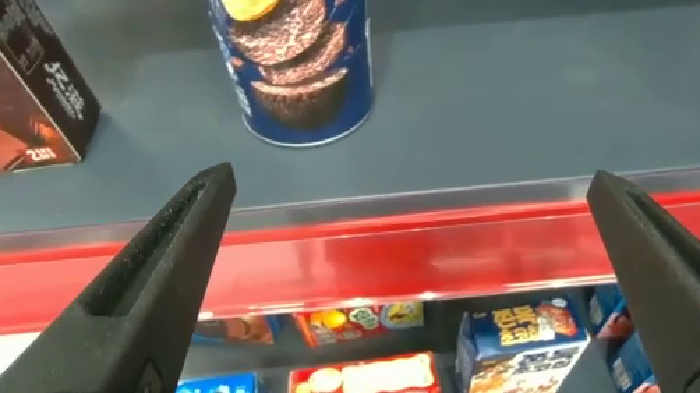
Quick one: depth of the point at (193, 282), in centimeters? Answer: ~10.1 centimeters
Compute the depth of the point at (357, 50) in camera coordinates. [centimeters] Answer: ~19.8 centimeters
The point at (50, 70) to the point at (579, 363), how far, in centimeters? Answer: ~58.1 centimeters
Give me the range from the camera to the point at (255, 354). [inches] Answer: ~22.8 inches
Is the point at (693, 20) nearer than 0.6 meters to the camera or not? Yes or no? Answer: yes
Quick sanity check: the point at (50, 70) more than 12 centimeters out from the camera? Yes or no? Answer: yes
